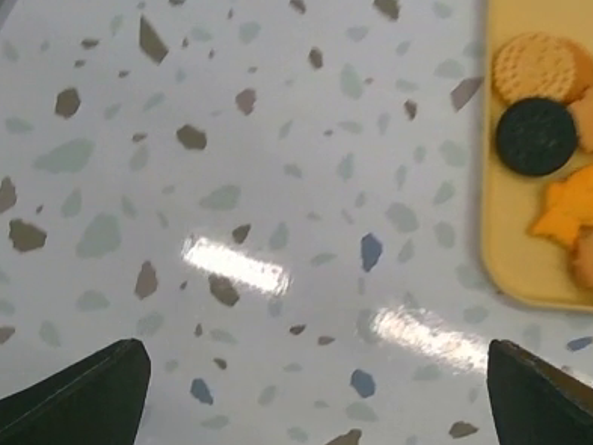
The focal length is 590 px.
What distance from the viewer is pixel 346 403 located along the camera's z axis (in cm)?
31.0

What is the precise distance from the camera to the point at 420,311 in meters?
0.322

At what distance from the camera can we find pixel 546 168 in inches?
12.78

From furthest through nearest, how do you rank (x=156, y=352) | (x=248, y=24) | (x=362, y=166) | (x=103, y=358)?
(x=248, y=24)
(x=362, y=166)
(x=156, y=352)
(x=103, y=358)

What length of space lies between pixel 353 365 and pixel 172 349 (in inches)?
3.86

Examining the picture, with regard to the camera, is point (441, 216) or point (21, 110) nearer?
point (441, 216)

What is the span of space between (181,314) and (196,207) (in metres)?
0.061

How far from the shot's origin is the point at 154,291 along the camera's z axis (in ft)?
1.077

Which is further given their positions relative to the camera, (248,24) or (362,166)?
(248,24)

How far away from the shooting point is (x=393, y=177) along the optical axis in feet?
1.126

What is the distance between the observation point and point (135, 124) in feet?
1.163

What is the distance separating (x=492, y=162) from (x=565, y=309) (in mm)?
95

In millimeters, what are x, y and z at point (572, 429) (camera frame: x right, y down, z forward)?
(45, 34, 91)

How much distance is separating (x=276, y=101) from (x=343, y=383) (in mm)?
169

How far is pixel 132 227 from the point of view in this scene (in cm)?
33.8

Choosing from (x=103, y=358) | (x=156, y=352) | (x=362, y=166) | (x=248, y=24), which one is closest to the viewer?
(x=103, y=358)

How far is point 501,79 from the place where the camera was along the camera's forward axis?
34.4 cm

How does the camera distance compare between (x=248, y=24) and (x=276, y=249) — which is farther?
(x=248, y=24)

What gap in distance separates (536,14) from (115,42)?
0.262 m

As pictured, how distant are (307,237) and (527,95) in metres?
0.153

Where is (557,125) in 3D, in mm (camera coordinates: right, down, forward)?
(148, -55, 325)

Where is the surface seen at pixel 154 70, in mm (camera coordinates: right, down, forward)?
(-84, -90, 364)

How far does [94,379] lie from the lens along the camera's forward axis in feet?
0.392
